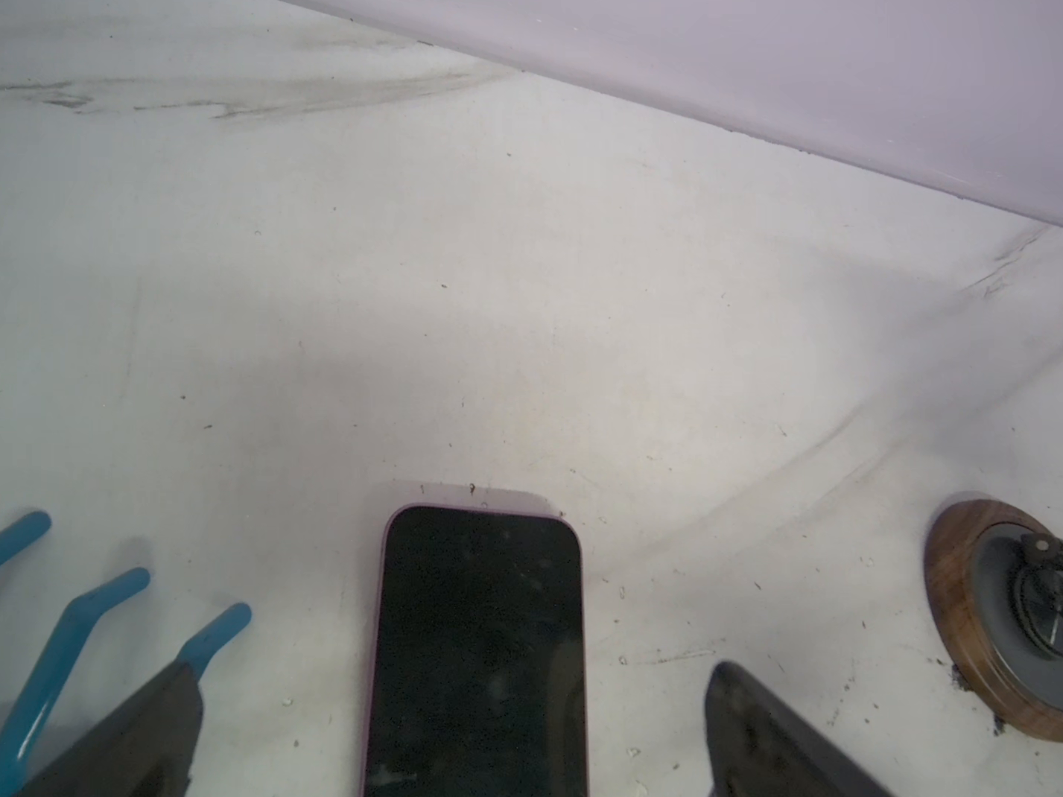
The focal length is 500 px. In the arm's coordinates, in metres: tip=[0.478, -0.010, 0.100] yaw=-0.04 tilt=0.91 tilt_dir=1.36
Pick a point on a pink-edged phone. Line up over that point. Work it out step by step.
Pink-edged phone: at (474, 686)
Where the gripper would land: (411, 674)
Gap right in the image ≈ 0.020 m
Gap up in the image ≈ -0.003 m
Image right, in the arm's axes = (cos(yaw), sin(yaw)) = (cos(-0.04), sin(-0.04)) = (0.999, -0.040)
Image up, in the arm's axes = (-sin(yaw), cos(yaw)) = (0.040, 0.999)
Move = gap right × image right + gap up × image up = 0.020 × (0.999, -0.040) + (-0.003) × (0.040, 0.999) = (0.020, -0.004) m
Goal = tip + move = (0.478, -0.010) + (0.020, -0.004) = (0.498, -0.014) m
Distance to move = √(0.020² + (-0.004)²) = 0.02040 m
Lined up before the move (within 0.02 m)? 0.02040 ≥ 0.02, so no
